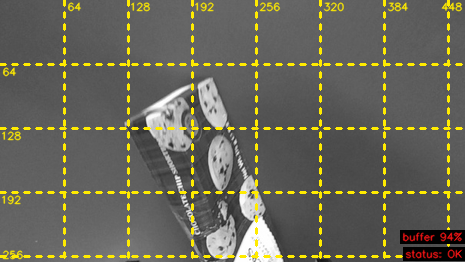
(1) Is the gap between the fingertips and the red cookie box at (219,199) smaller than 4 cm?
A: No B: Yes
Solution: A
